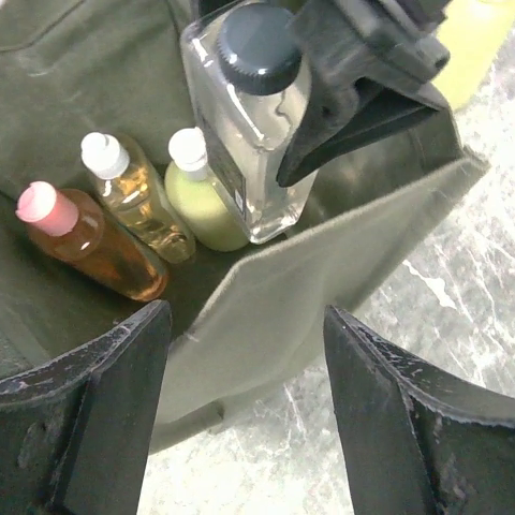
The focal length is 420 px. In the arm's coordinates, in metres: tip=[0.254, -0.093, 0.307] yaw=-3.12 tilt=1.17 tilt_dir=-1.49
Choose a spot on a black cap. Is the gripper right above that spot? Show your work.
Black cap: at (259, 56)
Spot straight below the gripper: (287, 354)
Error right in the image ≈ 0.004 m
Error up in the image ≈ 0.097 m
Image right, in the arm's axes = (cos(yaw), sin(yaw)) = (cos(-3.12), sin(-3.12)) = (-1.000, -0.022)
Image up, in the arm's axes = (-sin(yaw), cos(yaw)) = (0.022, -1.000)
Move = error right × image right + error up × image up = 0.004 × (-1.000, -0.022) + 0.097 × (0.022, -1.000) = (-0.002, -0.097) m
Goal = tip + move = (0.254, -0.093) + (-0.002, -0.097) = (0.252, -0.190) m
Length of the move = √((-0.002)² + (-0.097)²) = 0.097 m
Lined up (within 0.02 m)? 0.097 ≥ 0.02, so no
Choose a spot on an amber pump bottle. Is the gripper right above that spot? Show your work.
Amber pump bottle: at (69, 225)
Spot straight below the gripper: (287, 354)
Error right in the image ≈ -0.156 m
Error up in the image ≈ 0.089 m
Image right, in the arm's axes = (cos(yaw), sin(yaw)) = (cos(-3.12), sin(-3.12)) = (-1.000, -0.022)
Image up, in the arm's axes = (-sin(yaw), cos(yaw)) = (0.022, -1.000)
Move = error right × image right + error up × image up = -0.156 × (-1.000, -0.022) + 0.089 × (0.022, -1.000) = (0.158, -0.086) m
Goal = tip + move = (0.254, -0.093) + (0.158, -0.086) = (0.412, -0.179) m
Length of the move = √(0.158² + (-0.086)²) = 0.180 m
Lined up (within 0.02 m)? 0.180 ≥ 0.02, so no
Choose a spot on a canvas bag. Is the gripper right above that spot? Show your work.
Canvas bag: at (9, 86)
Spot straight below the gripper: (287, 354)
Error right in the image ≈ -0.168 m
Error up in the image ≈ 0.160 m
Image right, in the arm's axes = (cos(yaw), sin(yaw)) = (cos(-3.12), sin(-3.12)) = (-1.000, -0.022)
Image up, in the arm's axes = (-sin(yaw), cos(yaw)) = (0.022, -1.000)
Move = error right × image right + error up × image up = -0.168 × (-1.000, -0.022) + 0.160 × (0.022, -1.000) = (0.172, -0.156) m
Goal = tip + move = (0.254, -0.093) + (0.172, -0.156) = (0.426, -0.249) m
Length of the move = √(0.172² + (-0.156)²) = 0.232 m
Lined up (within 0.02 m)? 0.232 ≥ 0.02, so no
